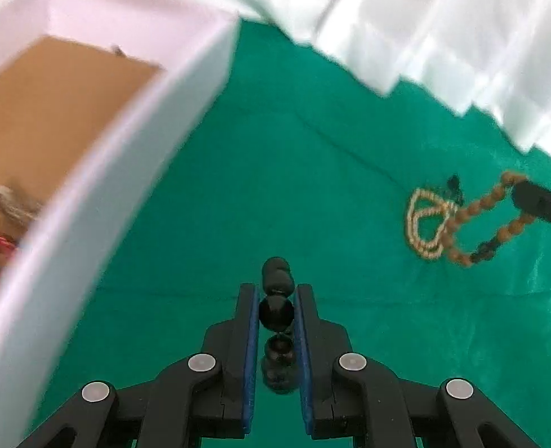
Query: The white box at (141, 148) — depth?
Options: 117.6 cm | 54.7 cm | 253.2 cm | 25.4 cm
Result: 25.4 cm
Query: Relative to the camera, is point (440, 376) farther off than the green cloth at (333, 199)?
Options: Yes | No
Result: No
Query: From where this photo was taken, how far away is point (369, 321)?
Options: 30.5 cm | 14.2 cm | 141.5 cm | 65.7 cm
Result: 30.5 cm
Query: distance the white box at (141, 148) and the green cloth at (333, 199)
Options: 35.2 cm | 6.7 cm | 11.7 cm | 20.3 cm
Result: 20.3 cm
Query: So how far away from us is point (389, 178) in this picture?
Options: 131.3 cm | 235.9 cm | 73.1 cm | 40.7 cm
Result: 40.7 cm
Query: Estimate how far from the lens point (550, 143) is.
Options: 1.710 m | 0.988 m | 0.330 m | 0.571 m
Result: 0.571 m
